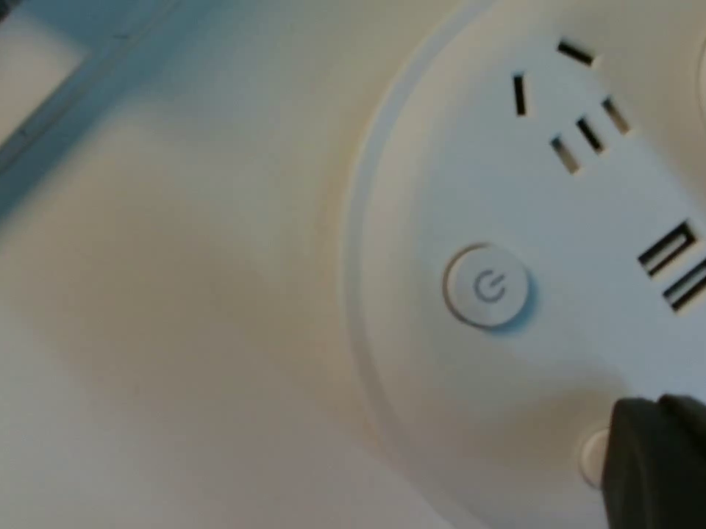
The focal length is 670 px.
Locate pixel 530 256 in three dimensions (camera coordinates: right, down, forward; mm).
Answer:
(33, -1, 123)

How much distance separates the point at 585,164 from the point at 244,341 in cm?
8.1

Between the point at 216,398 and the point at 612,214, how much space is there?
0.092 m

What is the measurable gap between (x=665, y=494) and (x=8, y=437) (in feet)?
0.422

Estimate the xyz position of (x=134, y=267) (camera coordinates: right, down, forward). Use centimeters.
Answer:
(-4.7, 0.1, 14.8)

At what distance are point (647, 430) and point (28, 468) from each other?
0.124 metres

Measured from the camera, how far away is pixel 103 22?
14.5 centimetres

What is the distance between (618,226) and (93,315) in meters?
0.110

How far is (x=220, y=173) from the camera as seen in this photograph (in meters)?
0.149

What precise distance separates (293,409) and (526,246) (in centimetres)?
6.5

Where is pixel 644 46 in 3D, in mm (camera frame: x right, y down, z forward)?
(56, -42, 125)

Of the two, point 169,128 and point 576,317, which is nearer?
point 576,317

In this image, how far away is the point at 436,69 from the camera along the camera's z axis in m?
0.124

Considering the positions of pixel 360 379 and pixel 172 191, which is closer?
pixel 360 379

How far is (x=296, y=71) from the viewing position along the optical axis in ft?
0.494

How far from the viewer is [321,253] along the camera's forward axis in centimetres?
15.1

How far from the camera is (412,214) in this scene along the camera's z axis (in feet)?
0.402

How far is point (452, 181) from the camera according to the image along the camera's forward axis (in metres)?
0.122

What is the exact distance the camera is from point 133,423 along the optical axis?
0.485 feet

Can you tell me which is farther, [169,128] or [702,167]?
[169,128]

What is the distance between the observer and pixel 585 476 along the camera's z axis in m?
0.124
